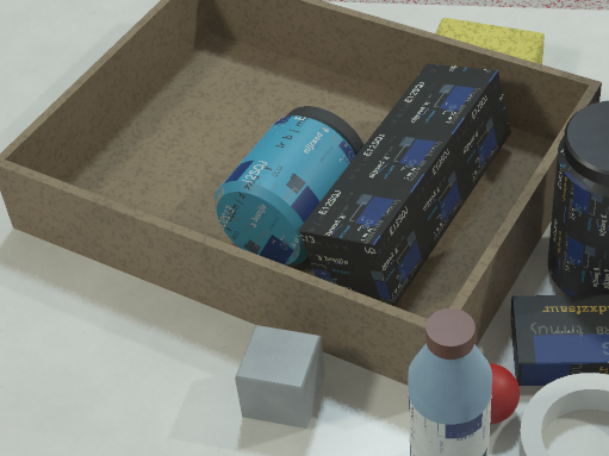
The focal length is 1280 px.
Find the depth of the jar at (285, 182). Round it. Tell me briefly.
98 centimeters.
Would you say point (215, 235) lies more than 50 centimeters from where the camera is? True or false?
True
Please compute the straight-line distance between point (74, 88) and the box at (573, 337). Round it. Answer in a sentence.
It comes to 47 centimeters.
